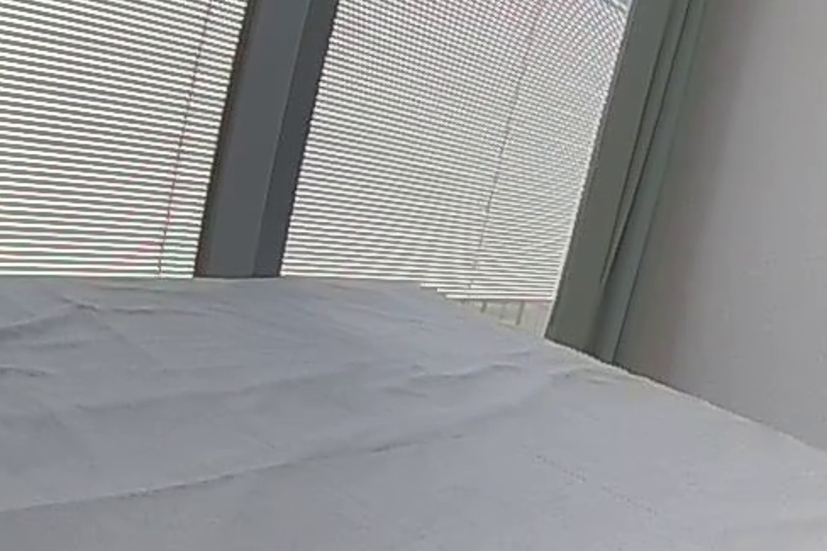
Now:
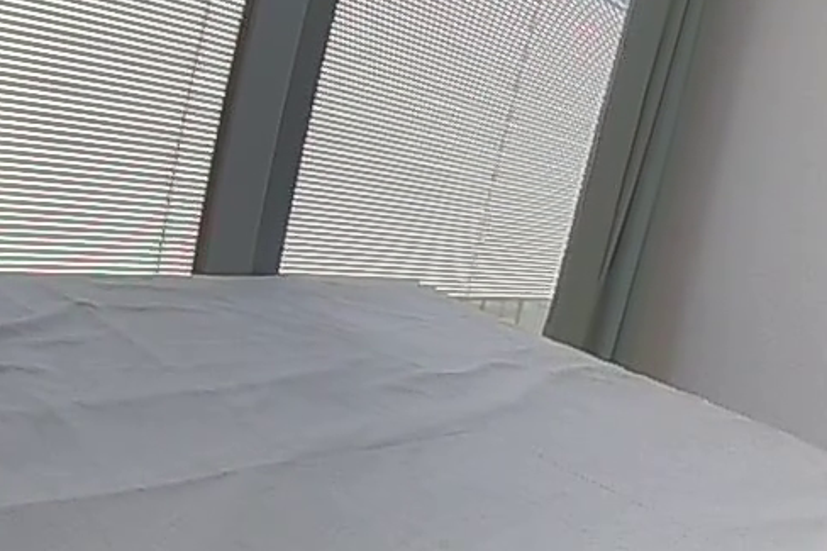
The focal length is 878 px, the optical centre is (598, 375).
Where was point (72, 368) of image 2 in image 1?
[73, 371]
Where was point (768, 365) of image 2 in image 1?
[771, 364]
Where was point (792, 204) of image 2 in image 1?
[793, 205]
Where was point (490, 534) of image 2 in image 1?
[492, 537]
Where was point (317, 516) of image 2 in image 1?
[319, 518]
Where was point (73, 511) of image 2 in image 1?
[75, 514]
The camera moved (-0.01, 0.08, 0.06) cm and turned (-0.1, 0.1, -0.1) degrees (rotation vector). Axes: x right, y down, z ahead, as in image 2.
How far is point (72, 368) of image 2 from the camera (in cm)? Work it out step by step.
Same point in image 1: (73, 371)
Lens distortion: too large to triangulate
Estimated depth ~ 78.5 cm
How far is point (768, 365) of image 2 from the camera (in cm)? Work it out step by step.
Same point in image 1: (771, 364)
Lens distortion: small
Without the rotation = (771, 364) rotated by (0.1, -0.1, 0.1) degrees = (769, 363)
Shift in y = 363 - 365 = -2 px, too small to triangulate
Estimated depth ~ 224.0 cm
